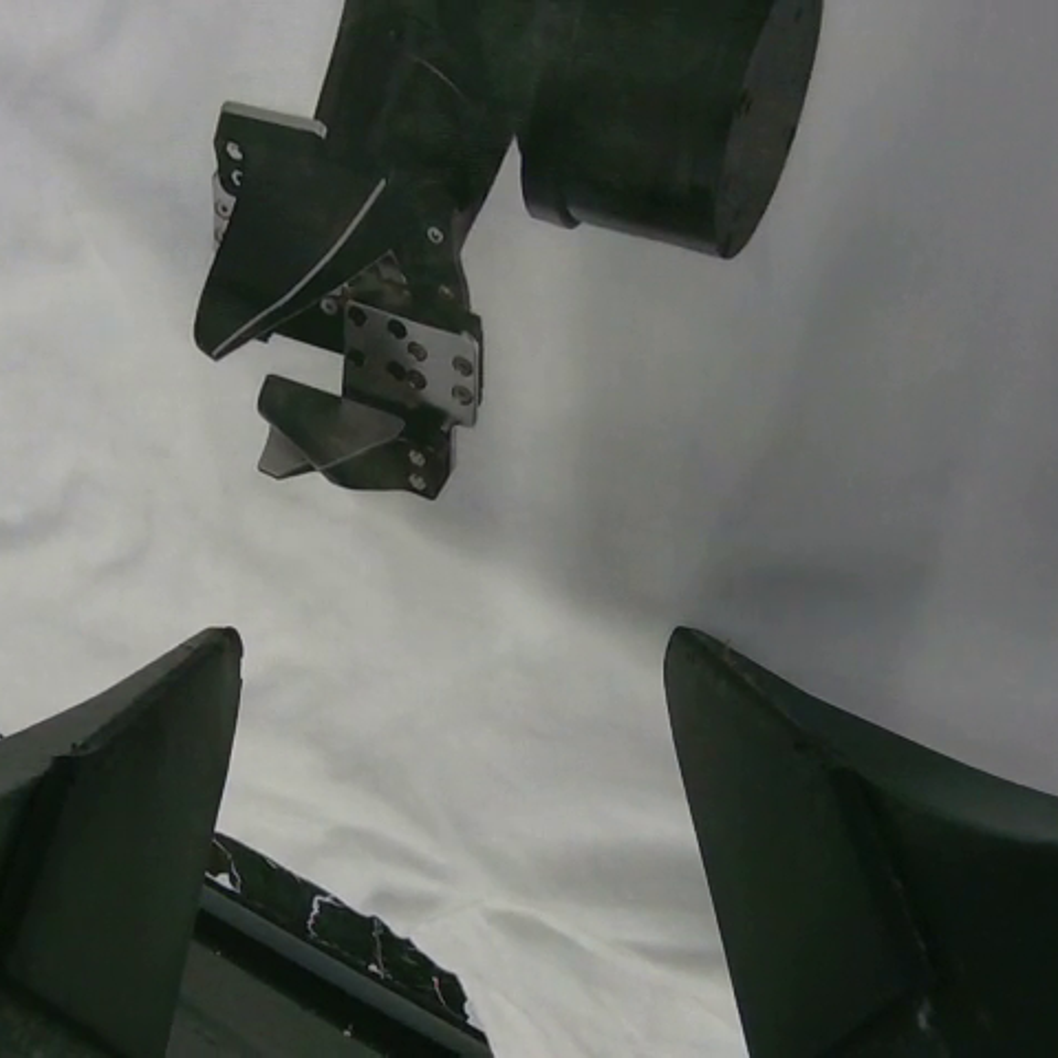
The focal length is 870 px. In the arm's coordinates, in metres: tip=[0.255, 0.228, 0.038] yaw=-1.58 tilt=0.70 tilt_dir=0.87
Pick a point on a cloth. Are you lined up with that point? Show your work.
Cloth: at (856, 450)
Going straight down, the gripper lands at: (528, 584)
Gap right in the image ≈ 0.055 m
Gap up in the image ≈ 0.039 m
Image right, in the arm's axes = (cos(yaw), sin(yaw)) = (cos(-1.58), sin(-1.58)) = (-0.009, -1.000)
Image up, in the arm's axes = (-sin(yaw), cos(yaw)) = (1.000, -0.009)
Move = gap right × image right + gap up × image up = 0.055 × (-0.009, -1.000) + 0.039 × (1.000, -0.009) = (0.039, -0.055) m
Goal = tip + move = (0.255, 0.228) + (0.039, -0.055) = (0.294, 0.173) m
Length of the move = √(0.039² + (-0.055)²) = 0.067 m
Lined up (within 0.02 m)? 0.067 ≥ 0.02, so no
